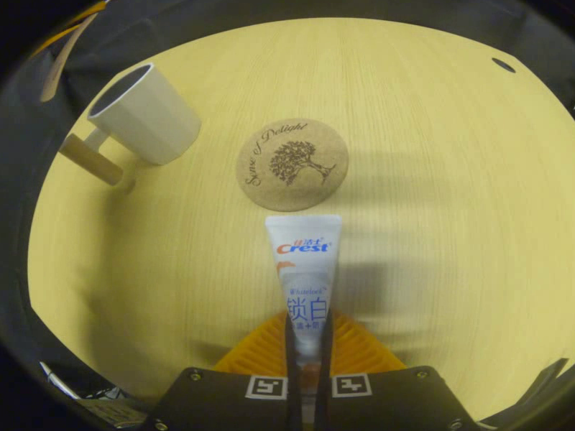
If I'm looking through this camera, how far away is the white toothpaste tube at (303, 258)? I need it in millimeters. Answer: 123 mm
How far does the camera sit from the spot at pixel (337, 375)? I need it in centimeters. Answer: 6.5 cm
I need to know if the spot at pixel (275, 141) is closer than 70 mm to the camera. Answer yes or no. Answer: no
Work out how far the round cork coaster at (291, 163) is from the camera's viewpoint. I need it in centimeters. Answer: 15.2 cm
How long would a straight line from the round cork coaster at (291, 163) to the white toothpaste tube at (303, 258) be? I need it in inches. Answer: 2.9 in
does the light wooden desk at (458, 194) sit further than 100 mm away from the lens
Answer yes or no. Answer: yes
